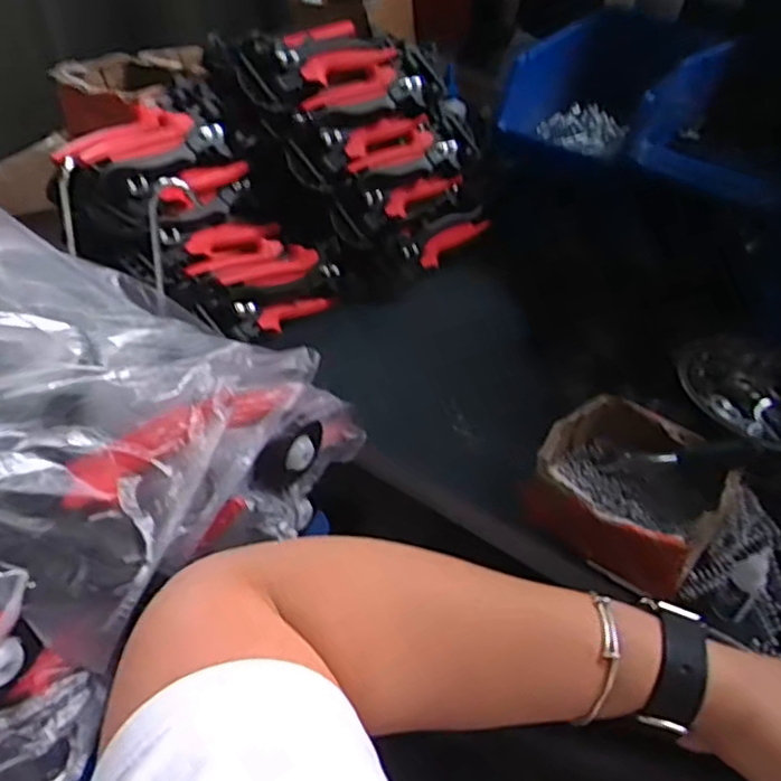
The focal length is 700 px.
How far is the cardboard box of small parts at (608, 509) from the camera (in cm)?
64.3
